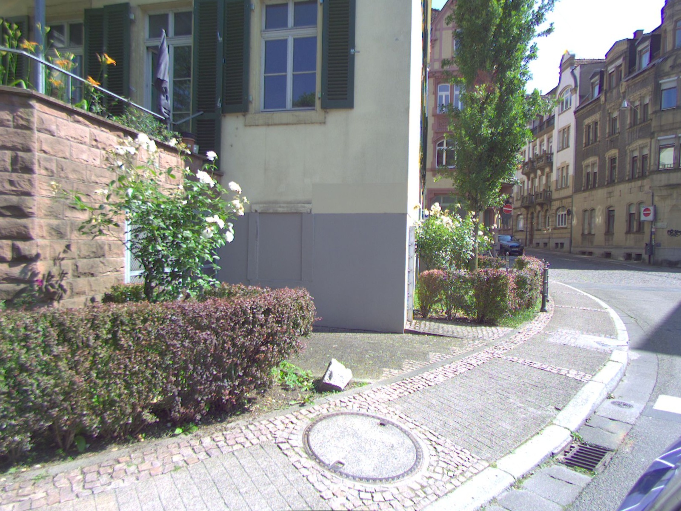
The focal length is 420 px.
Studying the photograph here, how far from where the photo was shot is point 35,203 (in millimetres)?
3553

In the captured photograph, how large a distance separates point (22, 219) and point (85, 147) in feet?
3.00

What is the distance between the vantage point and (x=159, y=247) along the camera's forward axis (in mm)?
3210

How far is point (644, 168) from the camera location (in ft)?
91.9

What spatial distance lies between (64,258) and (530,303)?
7.53 m

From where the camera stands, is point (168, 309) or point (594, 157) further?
point (594, 157)

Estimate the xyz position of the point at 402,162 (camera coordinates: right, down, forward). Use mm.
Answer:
(912, -1319, 6217)

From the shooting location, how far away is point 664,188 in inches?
994

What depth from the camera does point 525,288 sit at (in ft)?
24.6

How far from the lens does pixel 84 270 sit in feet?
13.3

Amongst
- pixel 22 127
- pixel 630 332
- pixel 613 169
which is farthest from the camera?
pixel 613 169

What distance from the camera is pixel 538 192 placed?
138 ft

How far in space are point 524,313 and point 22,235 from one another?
24.2 ft

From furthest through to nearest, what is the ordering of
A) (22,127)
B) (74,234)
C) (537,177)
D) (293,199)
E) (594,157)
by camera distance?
(537,177)
(594,157)
(293,199)
(74,234)
(22,127)

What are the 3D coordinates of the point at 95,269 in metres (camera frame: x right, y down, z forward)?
(-2.49, 0.13, 4.23)

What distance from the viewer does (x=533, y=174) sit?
149ft

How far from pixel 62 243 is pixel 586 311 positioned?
29.5ft

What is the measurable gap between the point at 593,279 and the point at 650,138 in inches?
650

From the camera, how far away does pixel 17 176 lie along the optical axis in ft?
11.5

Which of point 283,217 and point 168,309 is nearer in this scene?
point 168,309

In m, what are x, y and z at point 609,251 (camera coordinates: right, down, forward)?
(19.66, -0.26, 31.46)

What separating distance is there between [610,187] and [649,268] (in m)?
10.9
